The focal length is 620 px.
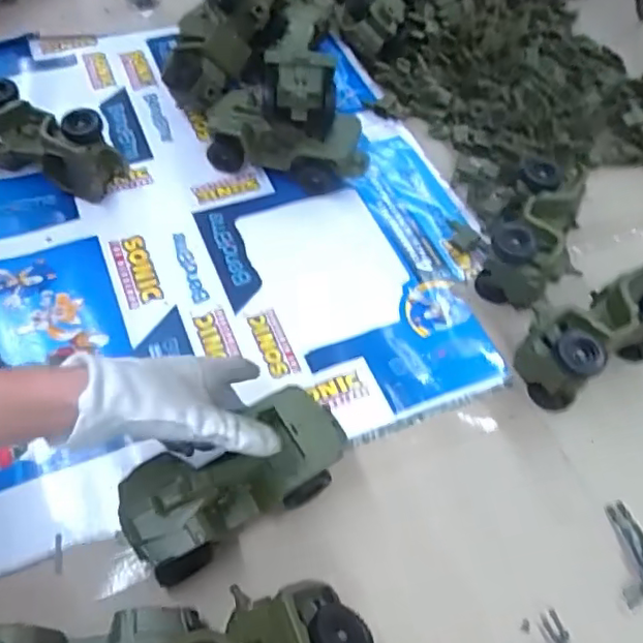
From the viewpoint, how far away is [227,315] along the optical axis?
63.3 cm

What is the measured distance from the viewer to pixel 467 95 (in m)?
0.820

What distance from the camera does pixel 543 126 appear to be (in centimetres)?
74.3

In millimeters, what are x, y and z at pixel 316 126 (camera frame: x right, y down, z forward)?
(-5, -222, 706)

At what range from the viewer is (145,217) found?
707 mm

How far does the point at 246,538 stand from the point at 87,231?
0.385m

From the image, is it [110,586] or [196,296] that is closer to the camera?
[110,586]

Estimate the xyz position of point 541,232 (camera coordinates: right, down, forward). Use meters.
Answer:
(0.221, -0.090, 0.623)

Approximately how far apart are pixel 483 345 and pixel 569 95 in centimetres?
37.3

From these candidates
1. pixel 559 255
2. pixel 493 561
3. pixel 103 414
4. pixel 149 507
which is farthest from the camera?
pixel 559 255

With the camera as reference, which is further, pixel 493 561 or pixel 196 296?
pixel 196 296

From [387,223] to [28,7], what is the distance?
0.666 metres

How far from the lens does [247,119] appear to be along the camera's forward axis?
2.328 ft

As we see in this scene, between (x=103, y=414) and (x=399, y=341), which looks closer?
(x=103, y=414)

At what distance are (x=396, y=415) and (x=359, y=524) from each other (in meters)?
0.107

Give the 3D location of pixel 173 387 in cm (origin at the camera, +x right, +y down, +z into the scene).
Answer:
(-10.2, 4.5, 42.7)

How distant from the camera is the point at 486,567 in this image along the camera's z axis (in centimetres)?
52.1

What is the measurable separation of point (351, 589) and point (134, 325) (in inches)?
12.95

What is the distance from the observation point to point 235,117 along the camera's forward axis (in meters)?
0.709

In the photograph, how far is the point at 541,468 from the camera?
1.844 ft

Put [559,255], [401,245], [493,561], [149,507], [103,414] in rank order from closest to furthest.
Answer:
[103,414]
[149,507]
[493,561]
[559,255]
[401,245]

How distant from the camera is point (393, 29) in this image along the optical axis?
2.667 ft

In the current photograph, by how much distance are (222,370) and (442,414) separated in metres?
0.224
